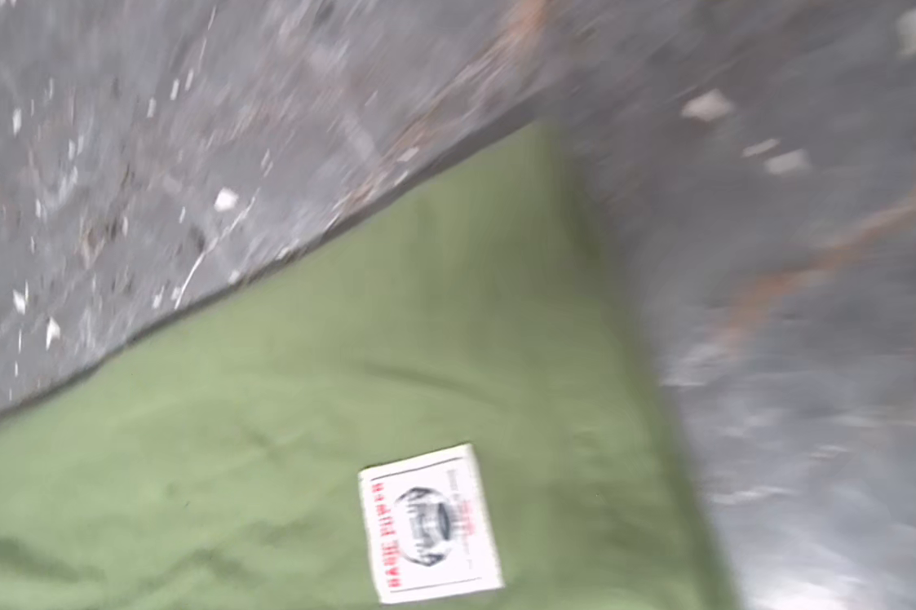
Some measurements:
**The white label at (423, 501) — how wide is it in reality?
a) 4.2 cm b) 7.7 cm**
a

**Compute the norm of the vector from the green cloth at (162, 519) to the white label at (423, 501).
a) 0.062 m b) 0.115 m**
b

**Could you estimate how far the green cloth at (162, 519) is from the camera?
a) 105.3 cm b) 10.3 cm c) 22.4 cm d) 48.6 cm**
c

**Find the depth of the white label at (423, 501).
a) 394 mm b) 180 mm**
b

